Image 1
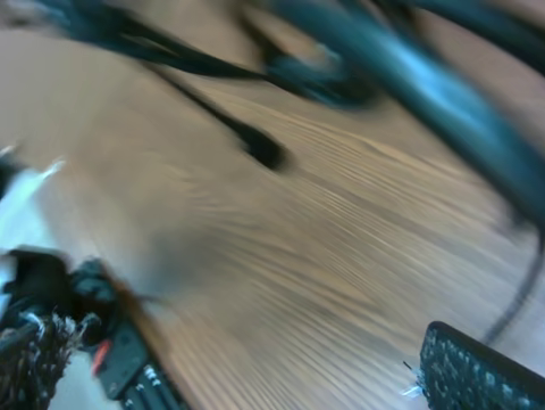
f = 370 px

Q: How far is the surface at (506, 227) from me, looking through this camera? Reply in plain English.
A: The distance from the camera to the surface at (506, 227) is 339 millimeters.
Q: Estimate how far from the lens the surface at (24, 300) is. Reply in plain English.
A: Seen from the camera, the surface at (24, 300) lies at a depth of 350 millimeters.
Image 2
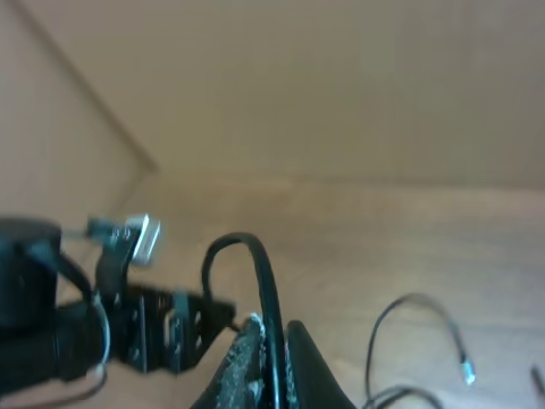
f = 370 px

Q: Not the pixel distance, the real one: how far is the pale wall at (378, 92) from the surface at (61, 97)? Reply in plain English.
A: In the real scene, the pale wall at (378, 92) and the surface at (61, 97) are separated by 762 millimeters, point to point.
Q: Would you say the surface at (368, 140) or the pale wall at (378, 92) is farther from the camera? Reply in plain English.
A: Of the surface at (368, 140) and the pale wall at (378, 92), the one sitting further away is the surface at (368, 140).
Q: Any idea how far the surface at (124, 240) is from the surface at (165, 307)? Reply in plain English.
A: A straight line from the surface at (124, 240) to the surface at (165, 307) would be 71 millimeters long.
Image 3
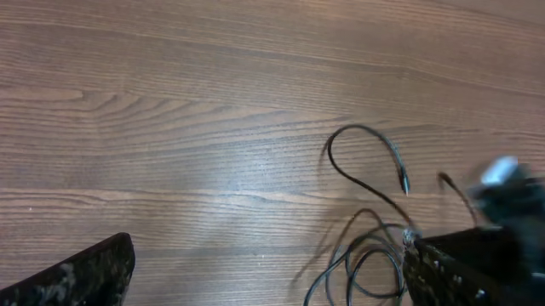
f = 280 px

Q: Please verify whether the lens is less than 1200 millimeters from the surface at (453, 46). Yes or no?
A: yes
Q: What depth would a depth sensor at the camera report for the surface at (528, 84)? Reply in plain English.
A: The range from the camera to the surface at (528, 84) is 560 millimeters.
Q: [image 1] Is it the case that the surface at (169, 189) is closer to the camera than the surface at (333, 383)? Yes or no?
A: no
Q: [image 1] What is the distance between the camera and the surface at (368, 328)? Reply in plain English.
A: Along the camera's viewing axis, the surface at (368, 328) is 348 millimeters out.
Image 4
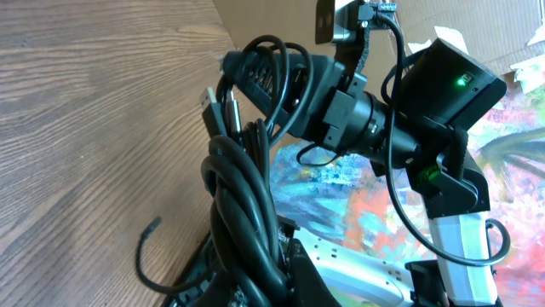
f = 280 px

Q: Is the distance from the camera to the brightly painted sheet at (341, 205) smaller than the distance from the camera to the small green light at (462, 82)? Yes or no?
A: no
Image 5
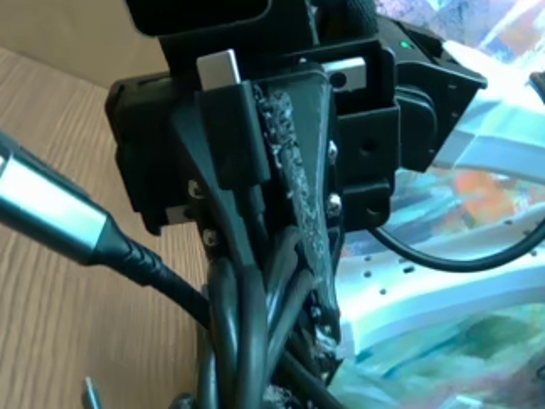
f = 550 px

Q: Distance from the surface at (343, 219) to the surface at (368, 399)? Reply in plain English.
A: The direct distance between the surface at (368, 399) and the surface at (343, 219) works out to 1401 millimeters.
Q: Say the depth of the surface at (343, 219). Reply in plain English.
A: The range from the camera to the surface at (343, 219) is 207 millimeters.
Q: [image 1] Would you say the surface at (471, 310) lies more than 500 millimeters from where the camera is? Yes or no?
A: no
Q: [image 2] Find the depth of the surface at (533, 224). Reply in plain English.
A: The surface at (533, 224) has a depth from the camera of 605 millimeters.
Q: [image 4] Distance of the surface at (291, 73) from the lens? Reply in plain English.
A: The distance between the lens and the surface at (291, 73) is 214 millimeters.
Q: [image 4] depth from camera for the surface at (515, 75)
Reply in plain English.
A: The estimated depth of the surface at (515, 75) from the camera is 705 millimeters.
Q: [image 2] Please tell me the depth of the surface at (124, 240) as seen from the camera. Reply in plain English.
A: The surface at (124, 240) appears at a camera distance of 334 millimeters.
